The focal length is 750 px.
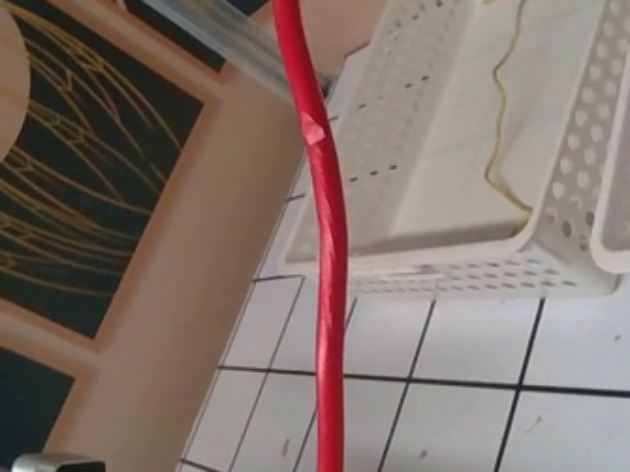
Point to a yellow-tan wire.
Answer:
(504,96)

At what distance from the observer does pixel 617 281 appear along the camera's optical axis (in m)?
0.410

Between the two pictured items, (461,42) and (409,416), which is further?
(461,42)

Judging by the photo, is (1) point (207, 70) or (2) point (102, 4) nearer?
(2) point (102, 4)

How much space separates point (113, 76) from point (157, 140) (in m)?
0.084

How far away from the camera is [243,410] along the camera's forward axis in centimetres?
68.0

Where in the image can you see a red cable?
[316, 190]

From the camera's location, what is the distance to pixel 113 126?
829mm

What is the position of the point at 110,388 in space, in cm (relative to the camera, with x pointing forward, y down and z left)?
(77.9, 16.2, 21.7)

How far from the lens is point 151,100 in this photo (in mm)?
857

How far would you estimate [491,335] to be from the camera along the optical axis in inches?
18.42

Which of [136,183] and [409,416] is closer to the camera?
[409,416]

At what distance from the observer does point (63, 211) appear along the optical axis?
0.783 m

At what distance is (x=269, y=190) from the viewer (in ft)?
3.012

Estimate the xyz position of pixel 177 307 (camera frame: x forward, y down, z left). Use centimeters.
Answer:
(83.1, 8.1, 15.4)

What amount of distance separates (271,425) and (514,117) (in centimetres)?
31.9

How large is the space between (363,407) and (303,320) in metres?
0.150

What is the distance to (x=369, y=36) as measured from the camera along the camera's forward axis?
0.856m

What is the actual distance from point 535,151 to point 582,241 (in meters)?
0.141
